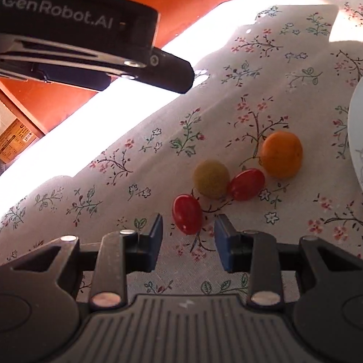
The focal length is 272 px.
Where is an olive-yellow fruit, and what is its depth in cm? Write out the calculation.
Position in the image: (211, 178)
Edge pixels: (192, 174), (229, 183)
Apparent size = √((229 − 192)² + (183 − 174)²) = 38 px
Physical size ≈ 2.7 cm
Depth = focal length × physical size / apparent size = 272 × 2.7 / 38 = 19.3 cm
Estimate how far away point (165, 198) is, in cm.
21.5
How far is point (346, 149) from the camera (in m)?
0.179
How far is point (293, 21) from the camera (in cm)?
28.2
